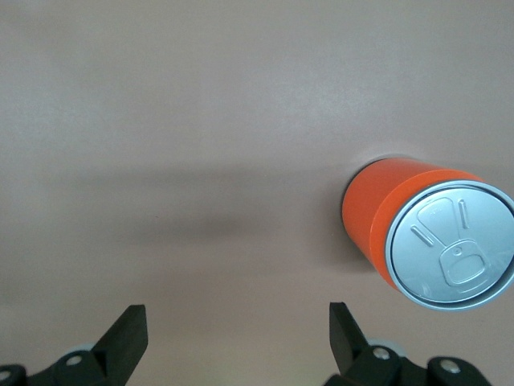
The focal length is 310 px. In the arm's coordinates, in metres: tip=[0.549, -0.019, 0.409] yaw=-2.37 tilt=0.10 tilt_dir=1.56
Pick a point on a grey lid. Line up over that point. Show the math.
Grey lid: at (450, 243)
Where the gripper would land: (266, 185)
Offset right in the picture ≈ 0.226 m
Offset up in the picture ≈ -0.037 m
Picture right, in the arm's axes = (cos(yaw), sin(yaw)) = (cos(-2.37), sin(-2.37)) = (-0.717, -0.697)
Picture up, in the arm's axes = (-sin(yaw), cos(yaw)) = (0.697, -0.717)
Move = offset right × picture right + offset up × picture up = 0.226 × (-0.717, -0.697) + (-0.037) × (0.697, -0.717) = (-0.188, -0.131) m
Target = tip + move = (0.549, -0.019) + (-0.188, -0.131) = (0.361, -0.150) m
Distance to move = √((-0.188)² + (-0.131)²) = 0.229 m
Already lined up (within 0.02 m)? 0.229 ≥ 0.02, so no
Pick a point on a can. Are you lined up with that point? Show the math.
Can: at (430, 225)
Where the gripper would land: (266, 185)
Offset right in the picture ≈ 0.200 m
Offset up in the picture ≈ -0.016 m
Picture right, in the arm's axes = (cos(yaw), sin(yaw)) = (cos(-2.37), sin(-2.37)) = (-0.717, -0.697)
Picture up, in the arm's axes = (-sin(yaw), cos(yaw)) = (0.697, -0.717)
Move = offset right × picture right + offset up × picture up = 0.200 × (-0.717, -0.697) + (-0.016) × (0.697, -0.717) = (-0.155, -0.128) m
Target = tip + move = (0.549, -0.019) + (-0.155, -0.128) = (0.394, -0.147) m
Distance to move = √((-0.155)² + (-0.128)²) = 0.201 m
Lined up (within 0.02 m)? 0.201 ≥ 0.02, so no
